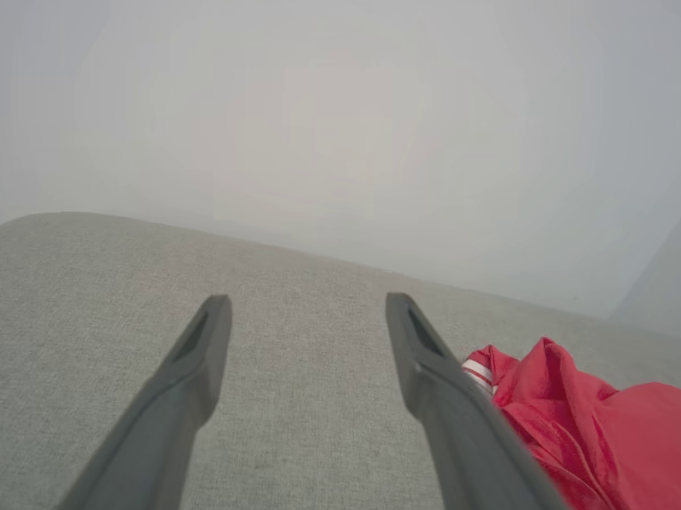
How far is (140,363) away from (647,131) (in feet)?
2.574

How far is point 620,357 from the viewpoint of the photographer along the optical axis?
17.53 inches

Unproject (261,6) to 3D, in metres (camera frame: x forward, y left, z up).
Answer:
(0.513, 0.104, 0.329)

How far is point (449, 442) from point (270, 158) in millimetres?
588

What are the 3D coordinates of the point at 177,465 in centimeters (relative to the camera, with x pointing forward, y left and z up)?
(6.6, 2.9, -3.8)

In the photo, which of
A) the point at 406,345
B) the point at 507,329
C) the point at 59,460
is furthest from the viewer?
the point at 507,329

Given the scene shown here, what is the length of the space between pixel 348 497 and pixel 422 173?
20.44 inches

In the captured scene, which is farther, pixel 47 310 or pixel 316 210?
pixel 316 210

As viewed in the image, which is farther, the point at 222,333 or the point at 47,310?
the point at 47,310

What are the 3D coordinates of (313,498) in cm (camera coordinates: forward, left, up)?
(21.2, 1.5, -13.8)

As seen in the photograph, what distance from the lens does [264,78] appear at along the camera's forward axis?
21.92 inches

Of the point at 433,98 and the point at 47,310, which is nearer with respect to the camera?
the point at 47,310

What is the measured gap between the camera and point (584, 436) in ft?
0.794

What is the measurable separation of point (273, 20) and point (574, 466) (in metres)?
0.578

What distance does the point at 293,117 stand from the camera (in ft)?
1.922

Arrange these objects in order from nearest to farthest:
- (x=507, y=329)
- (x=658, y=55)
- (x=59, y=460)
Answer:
1. (x=59, y=460)
2. (x=507, y=329)
3. (x=658, y=55)

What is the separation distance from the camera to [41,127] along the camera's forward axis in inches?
22.19

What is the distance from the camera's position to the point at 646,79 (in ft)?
1.970

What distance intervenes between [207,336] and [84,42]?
624mm

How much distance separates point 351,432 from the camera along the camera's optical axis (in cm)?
25.5

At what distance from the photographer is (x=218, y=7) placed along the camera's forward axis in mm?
508

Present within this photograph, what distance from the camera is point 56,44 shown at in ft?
1.686

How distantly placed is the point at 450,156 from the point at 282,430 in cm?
51.9
